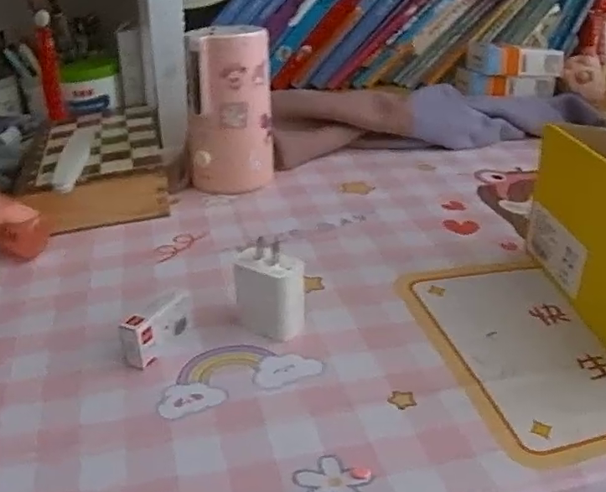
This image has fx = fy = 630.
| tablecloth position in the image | x=94, y=415 |
